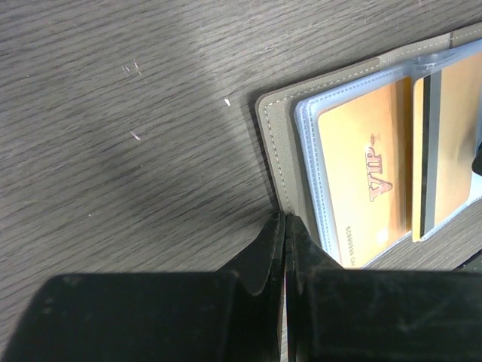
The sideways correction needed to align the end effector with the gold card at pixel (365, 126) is 37 mm to the right.
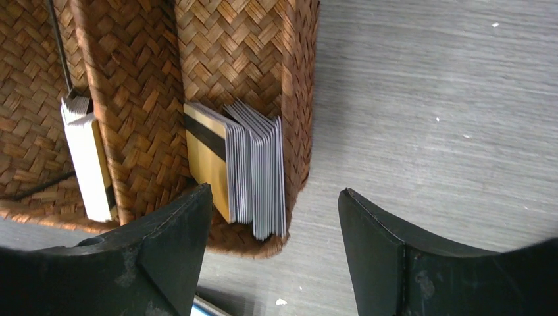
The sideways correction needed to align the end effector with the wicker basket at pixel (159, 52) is 72 mm to the left.
